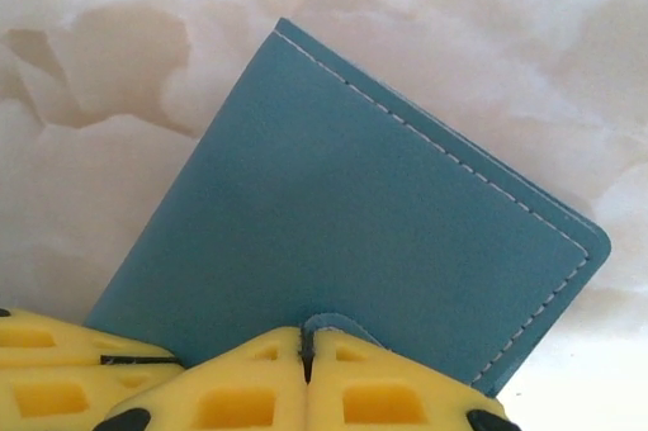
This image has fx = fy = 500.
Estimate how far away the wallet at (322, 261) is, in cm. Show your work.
Real size ≈ 6.7 cm
Opposite edges: (182, 169), (505, 382)
Size in the image = √((505 − 182)² + (382 − 169)²) = 387 px
Depth = focal length × real size ÷ size in the image = 500 × 6.7 ÷ 387 = 8.7 cm
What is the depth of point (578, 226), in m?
0.080
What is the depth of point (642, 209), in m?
0.098
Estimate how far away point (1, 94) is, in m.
0.099
